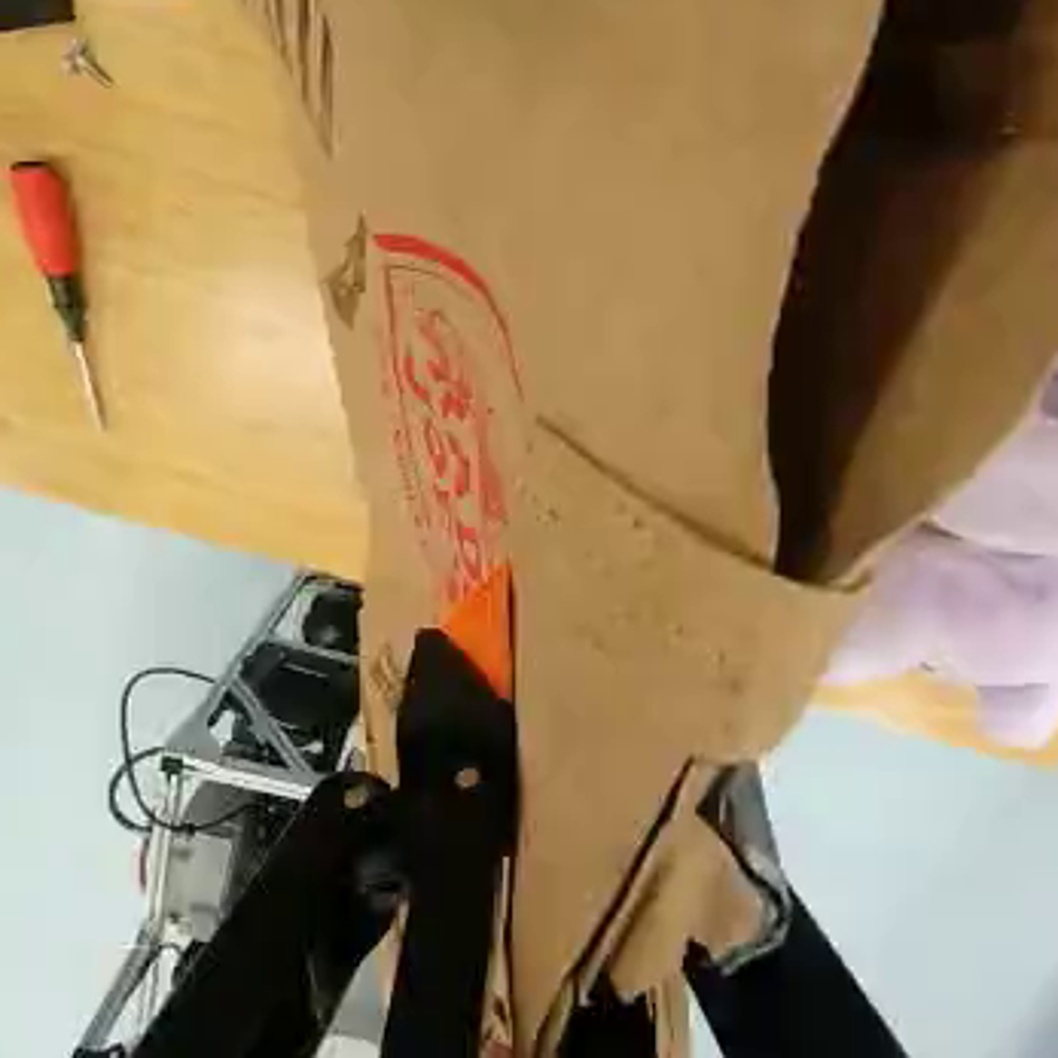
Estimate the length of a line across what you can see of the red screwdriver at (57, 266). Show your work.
Real span ≈ 16.4 cm
Edges: (34, 162), (91, 418)
Apparent span = √((91 - 34)² + (418 - 162)²) = 262 px
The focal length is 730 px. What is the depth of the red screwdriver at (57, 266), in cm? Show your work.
Depth = focal length × real span / apparent span = 730 × 16.4 / 262 = 45.7 cm
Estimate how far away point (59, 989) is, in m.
1.668
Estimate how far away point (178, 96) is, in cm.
44.1
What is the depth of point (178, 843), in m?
0.846
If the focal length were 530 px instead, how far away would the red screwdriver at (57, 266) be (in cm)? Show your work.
Depth = focal length × real span / apparent span = 530 × 16.4 / 262 = 33.2 cm
